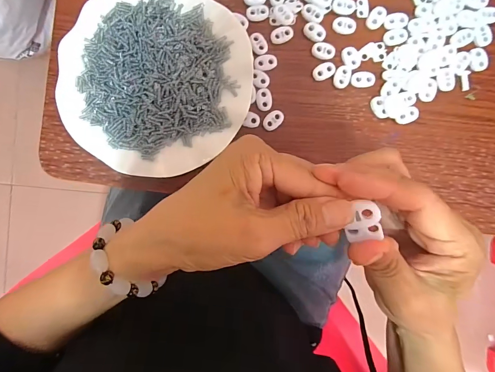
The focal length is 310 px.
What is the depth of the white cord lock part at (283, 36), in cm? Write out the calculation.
Edge pixels: (270, 35), (293, 35)
True span ≈ 2.4 cm
Span in pixels = 293 - 270 = 23 px
Distance = focal length * true span / span in pixels = 310 * 2.4 / 23 = 32.3 cm
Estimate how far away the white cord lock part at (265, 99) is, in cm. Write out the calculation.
Edge pixels: (264, 88), (264, 111)
True span ≈ 2.4 cm
Span in pixels = 111 - 88 = 23 px
Distance = focal length * true span / span in pixels = 310 * 2.4 / 23 = 32.3 cm
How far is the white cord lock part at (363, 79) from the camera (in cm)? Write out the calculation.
Edge pixels: (350, 79), (375, 79)
True span ≈ 2.5 cm
Span in pixels = 375 - 350 = 25 px
Distance = focal length * true span / span in pixels = 310 * 2.5 / 25 = 31.0 cm
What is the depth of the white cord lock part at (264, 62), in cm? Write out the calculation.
Edge pixels: (253, 63), (277, 63)
True span ≈ 2.4 cm
Span in pixels = 277 - 253 = 24 px
Distance = focal length * true span / span in pixels = 310 * 2.4 / 24 = 31.0 cm
